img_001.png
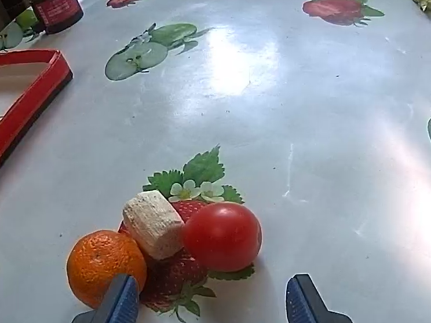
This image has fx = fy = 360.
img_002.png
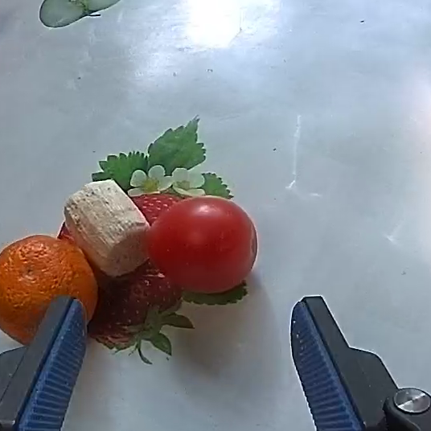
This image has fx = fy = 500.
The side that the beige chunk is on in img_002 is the left.
